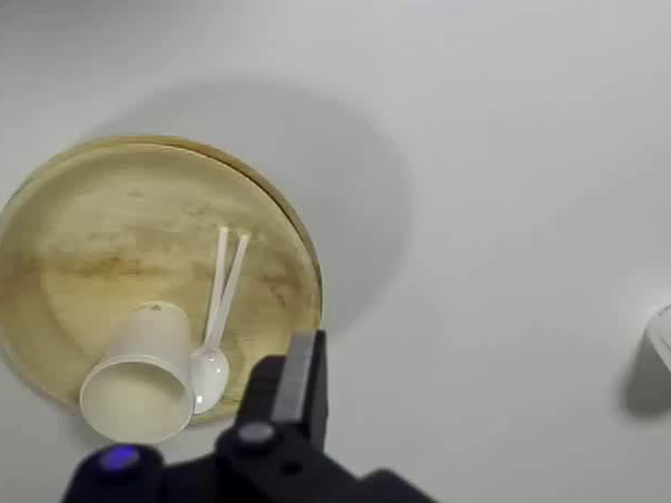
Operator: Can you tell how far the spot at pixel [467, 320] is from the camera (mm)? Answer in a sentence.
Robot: The range from the camera to the spot at pixel [467, 320] is 679 mm.
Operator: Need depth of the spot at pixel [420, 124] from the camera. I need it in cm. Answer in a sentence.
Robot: The spot at pixel [420, 124] appears at a camera distance of 59.9 cm.
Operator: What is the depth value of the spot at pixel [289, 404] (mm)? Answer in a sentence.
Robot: Measured from the camera, the spot at pixel [289, 404] is 126 mm away.
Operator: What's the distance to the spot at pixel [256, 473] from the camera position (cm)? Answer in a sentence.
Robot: The camera is separated from the spot at pixel [256, 473] by 10.6 cm.
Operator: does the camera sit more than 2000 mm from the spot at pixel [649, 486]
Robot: No.
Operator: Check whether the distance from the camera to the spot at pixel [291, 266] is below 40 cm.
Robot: No.
